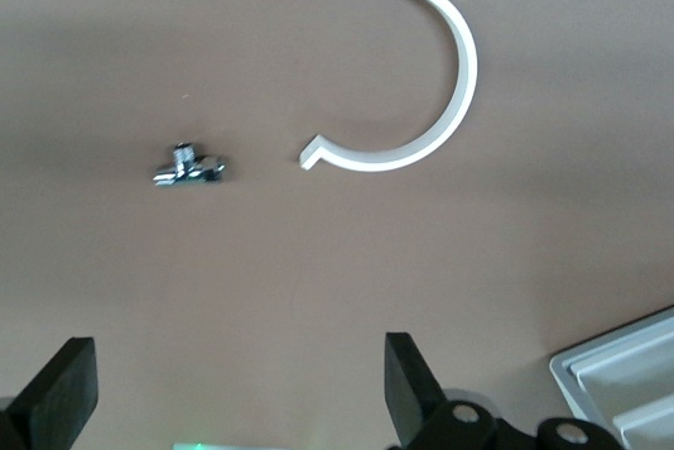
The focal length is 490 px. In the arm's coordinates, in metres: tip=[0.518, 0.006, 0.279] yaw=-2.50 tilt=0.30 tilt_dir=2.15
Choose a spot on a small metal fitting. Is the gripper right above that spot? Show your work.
Small metal fitting: at (187, 170)
Spot straight below the gripper: (266, 109)
Gap right in the picture ≈ -0.071 m
Gap up in the picture ≈ -0.050 m
Picture right, in the arm's axes = (cos(yaw), sin(yaw)) = (cos(-2.50), sin(-2.50)) = (-0.801, -0.598)
Picture up, in the arm's axes = (-sin(yaw), cos(yaw)) = (0.598, -0.801)
Move = gap right · picture right + gap up · picture up = -0.071 · (-0.801, -0.598) + (-0.050) · (0.598, -0.801) = (0.027, 0.083) m
Goal = tip + move = (0.518, 0.006) + (0.027, 0.083) = (0.545, 0.089) m
Length of the move = √(0.027² + 0.083²) = 0.087 m
Lined up (within 0.02 m)? 0.087 ≥ 0.02, so no
